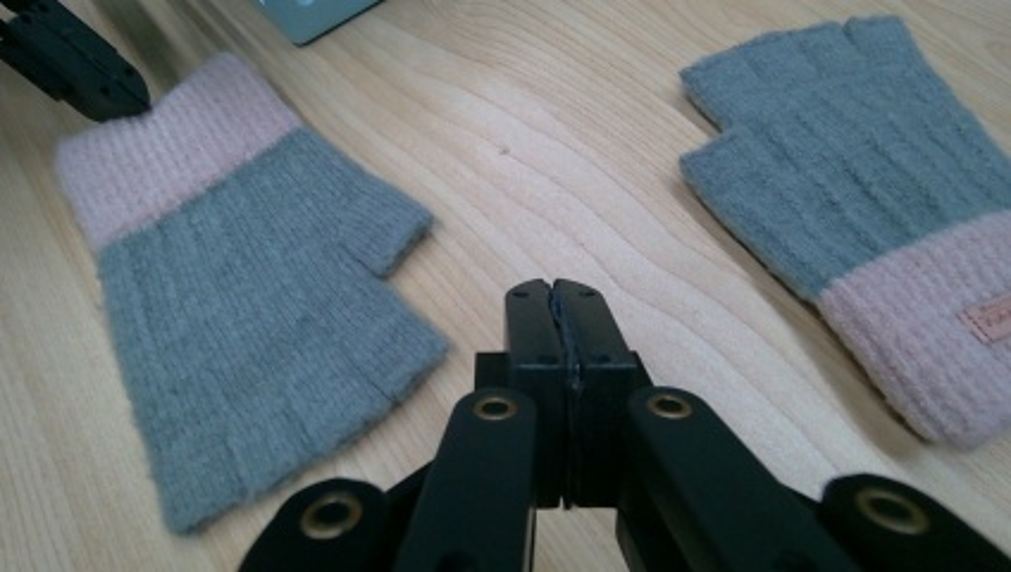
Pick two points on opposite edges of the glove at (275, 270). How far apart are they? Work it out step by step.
Actual span ≈ 11.6 cm
Edge pixels: (107, 323), (430, 223)
Span in pixels = sqrt((430 - 107)^2 + (323 - 223)^2) = 338 px
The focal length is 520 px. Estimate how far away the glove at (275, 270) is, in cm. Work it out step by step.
Depth = focal length * actual span / span in pixels = 520 * 11.6 / 338 = 17.8 cm
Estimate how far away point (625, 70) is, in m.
0.214
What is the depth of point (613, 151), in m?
0.197
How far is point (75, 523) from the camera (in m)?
0.150
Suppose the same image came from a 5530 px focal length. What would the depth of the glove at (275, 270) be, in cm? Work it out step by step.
Depth = focal length * actual span / span in pixels = 5530 * 11.6 / 338 = 189.8 cm
